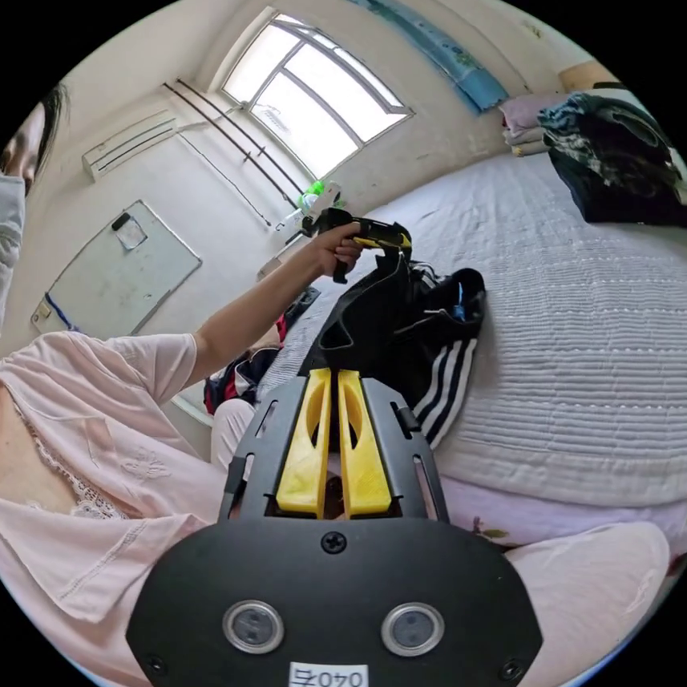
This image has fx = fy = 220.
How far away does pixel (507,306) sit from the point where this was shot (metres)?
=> 0.30 m
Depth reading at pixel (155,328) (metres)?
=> 1.34 m
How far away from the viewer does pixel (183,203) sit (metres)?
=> 1.44 m
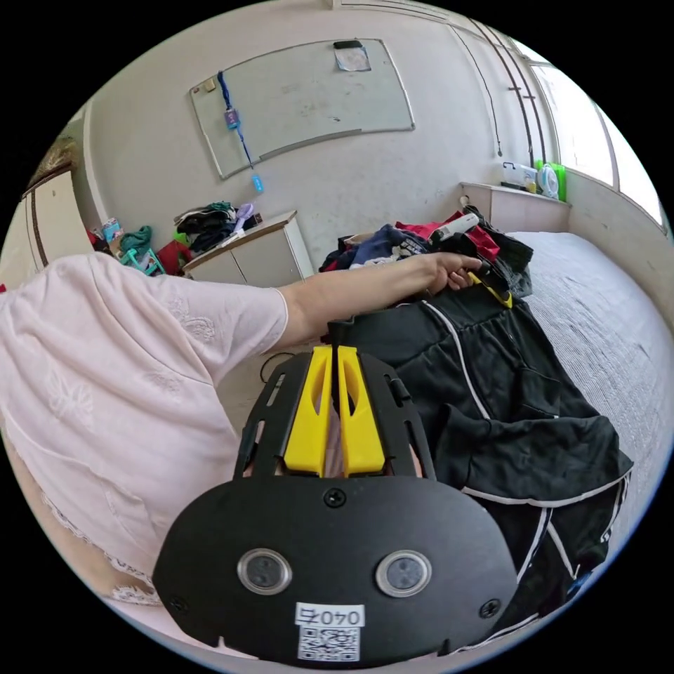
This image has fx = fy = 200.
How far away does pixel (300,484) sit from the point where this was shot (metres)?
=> 0.05 m
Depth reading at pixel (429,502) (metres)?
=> 0.04 m
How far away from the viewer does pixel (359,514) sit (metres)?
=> 0.04 m
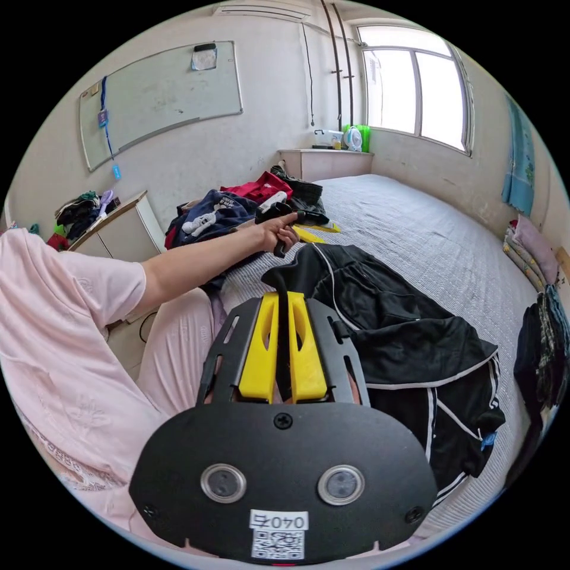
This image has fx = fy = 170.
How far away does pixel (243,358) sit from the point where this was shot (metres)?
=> 0.07 m
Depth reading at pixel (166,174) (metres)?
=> 0.92 m
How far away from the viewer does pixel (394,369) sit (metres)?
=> 0.25 m
